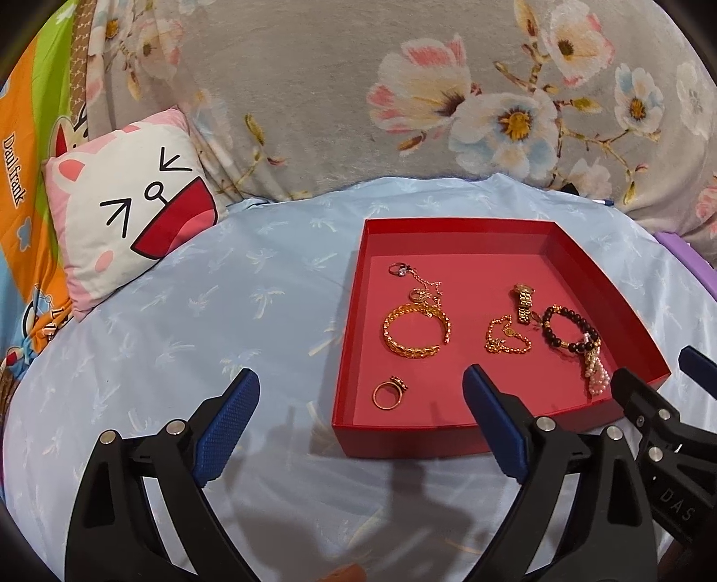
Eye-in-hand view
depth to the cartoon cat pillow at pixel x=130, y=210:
32.3 cm
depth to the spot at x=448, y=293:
26.4 cm
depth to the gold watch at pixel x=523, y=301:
22.6 cm
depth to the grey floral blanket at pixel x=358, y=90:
37.0 cm
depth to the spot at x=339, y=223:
39.4 cm
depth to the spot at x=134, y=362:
21.3 cm
